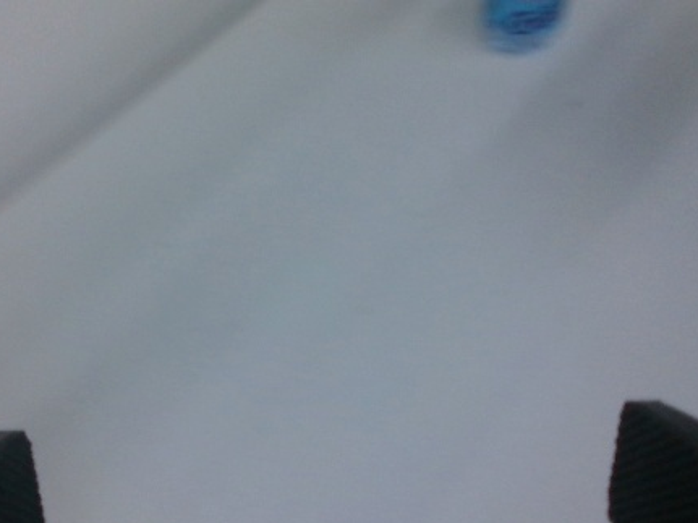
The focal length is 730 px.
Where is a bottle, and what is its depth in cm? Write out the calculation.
Location: (517, 33)
Opposite edges: (485, 26), (557, 26)
Apparent size = 557 - 485 = 72 px
Actual size ≈ 5.8 cm
Distance = focal length * actual size / apparent size = 730 * 5.8 / 72 = 58.8 cm
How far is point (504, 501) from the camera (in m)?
0.426
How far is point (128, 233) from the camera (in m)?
0.571
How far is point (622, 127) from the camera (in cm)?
55.4
